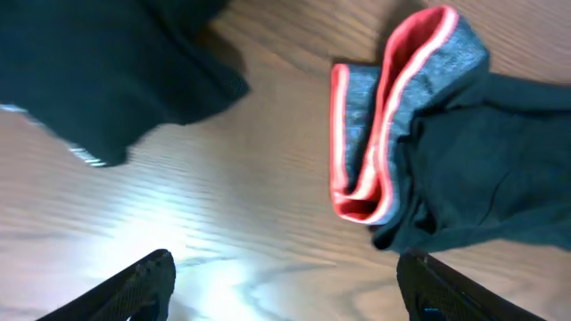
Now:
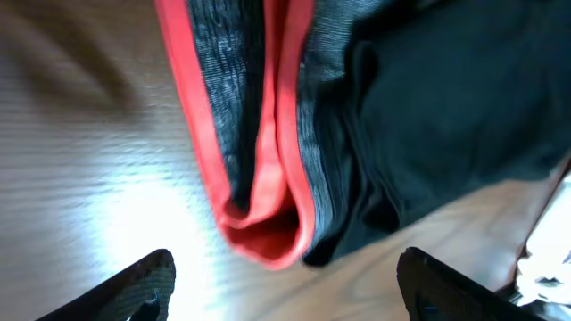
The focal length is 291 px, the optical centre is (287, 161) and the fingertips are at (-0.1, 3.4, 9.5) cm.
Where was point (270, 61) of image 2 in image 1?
[376, 120]
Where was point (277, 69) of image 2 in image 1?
[379, 124]
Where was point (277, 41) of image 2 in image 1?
[381, 112]
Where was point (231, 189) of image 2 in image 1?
[346, 181]
